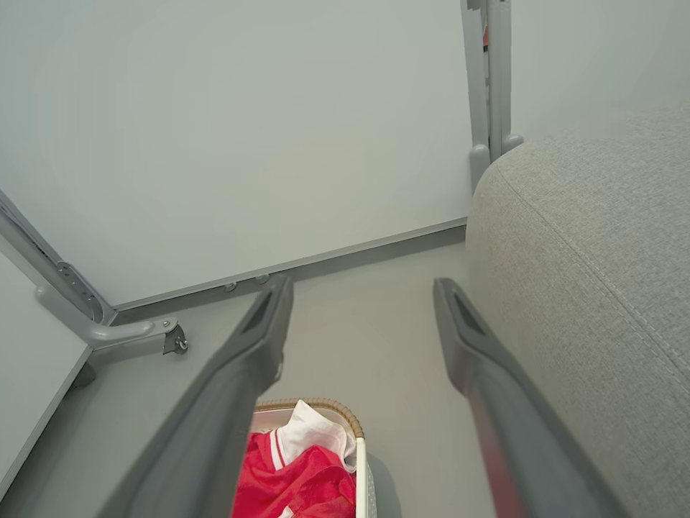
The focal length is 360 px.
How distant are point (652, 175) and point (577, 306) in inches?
5.35

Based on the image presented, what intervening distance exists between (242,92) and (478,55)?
420 mm

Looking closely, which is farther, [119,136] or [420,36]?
[119,136]

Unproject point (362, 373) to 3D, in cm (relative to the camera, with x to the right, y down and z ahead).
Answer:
(3.2, 20.6, 63.8)

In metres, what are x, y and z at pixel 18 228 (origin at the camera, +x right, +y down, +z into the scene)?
(-0.699, -0.065, 0.741)

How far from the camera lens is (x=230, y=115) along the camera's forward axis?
648 mm

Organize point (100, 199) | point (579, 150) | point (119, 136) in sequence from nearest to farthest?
point (579, 150), point (119, 136), point (100, 199)

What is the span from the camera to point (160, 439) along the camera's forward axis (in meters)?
0.063

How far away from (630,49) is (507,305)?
1.922 feet

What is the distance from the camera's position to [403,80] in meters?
0.623

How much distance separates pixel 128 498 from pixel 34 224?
3.183 feet

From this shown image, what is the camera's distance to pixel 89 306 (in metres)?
0.861

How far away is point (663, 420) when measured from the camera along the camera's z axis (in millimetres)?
195

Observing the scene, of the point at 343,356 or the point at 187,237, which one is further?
the point at 187,237

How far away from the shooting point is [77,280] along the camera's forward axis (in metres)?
0.847

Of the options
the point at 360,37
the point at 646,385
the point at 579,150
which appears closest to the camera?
the point at 646,385

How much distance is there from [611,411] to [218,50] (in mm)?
696

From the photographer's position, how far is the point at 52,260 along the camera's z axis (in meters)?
0.811

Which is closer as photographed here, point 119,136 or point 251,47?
point 251,47

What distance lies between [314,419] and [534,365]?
10.26 inches

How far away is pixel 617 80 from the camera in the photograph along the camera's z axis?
24.72 inches

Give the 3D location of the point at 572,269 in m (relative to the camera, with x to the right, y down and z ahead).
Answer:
(0.185, 0.009, 0.282)

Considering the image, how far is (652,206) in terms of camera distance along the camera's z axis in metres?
0.264
